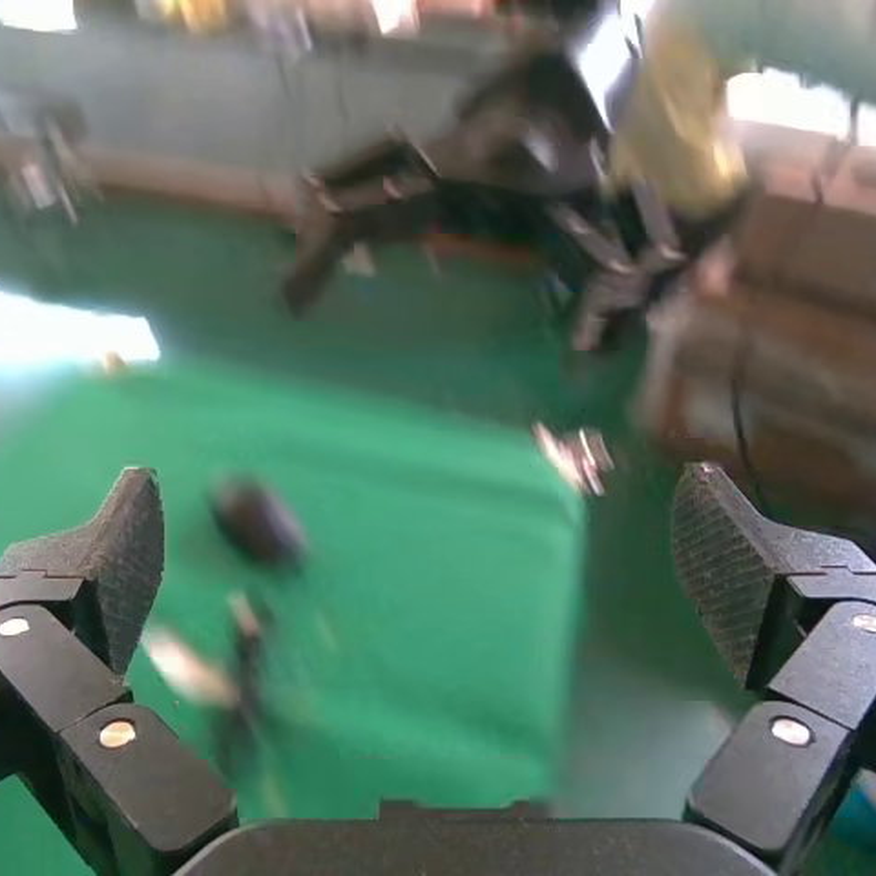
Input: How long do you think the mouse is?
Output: 7.3 cm
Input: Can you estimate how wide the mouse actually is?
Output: 4.1 cm
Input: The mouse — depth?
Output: 49.8 cm
